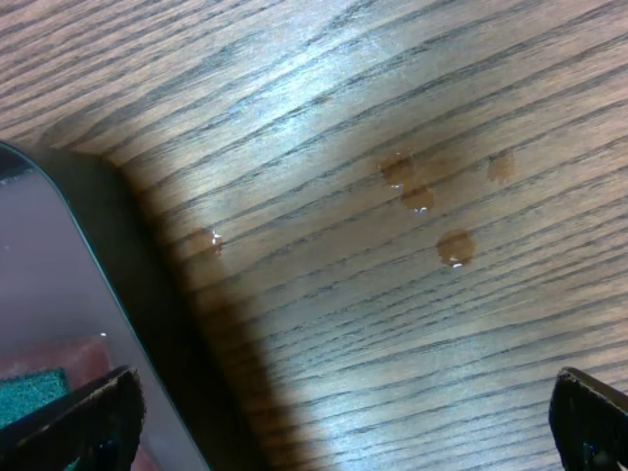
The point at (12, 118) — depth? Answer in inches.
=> 5.9 in
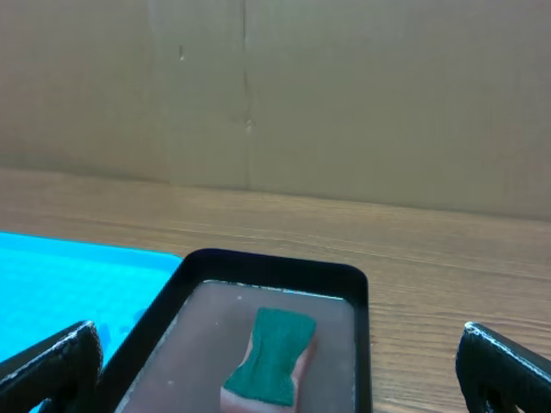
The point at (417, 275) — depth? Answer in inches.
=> 17.2 in
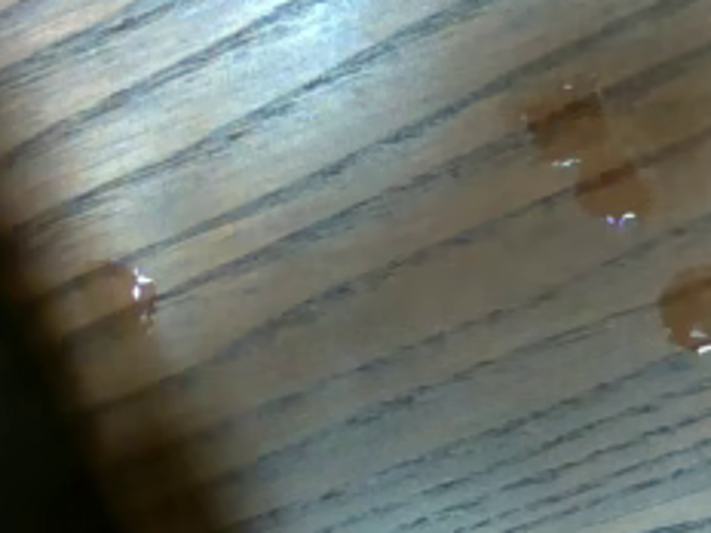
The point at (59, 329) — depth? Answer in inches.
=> 6.2 in
